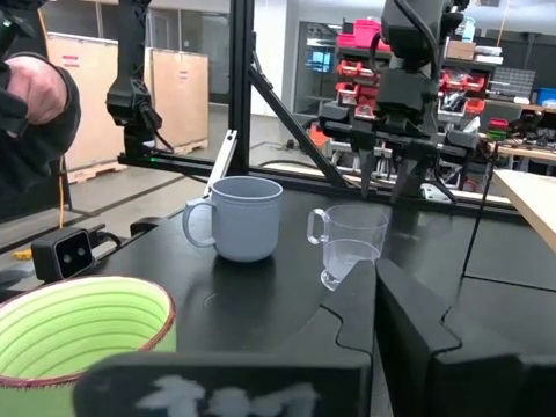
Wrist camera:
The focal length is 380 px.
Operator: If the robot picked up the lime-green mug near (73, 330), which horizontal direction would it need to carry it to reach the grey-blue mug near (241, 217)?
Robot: right
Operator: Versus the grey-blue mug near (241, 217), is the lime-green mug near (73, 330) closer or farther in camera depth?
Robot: closer
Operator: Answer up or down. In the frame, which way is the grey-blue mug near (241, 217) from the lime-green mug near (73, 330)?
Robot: up
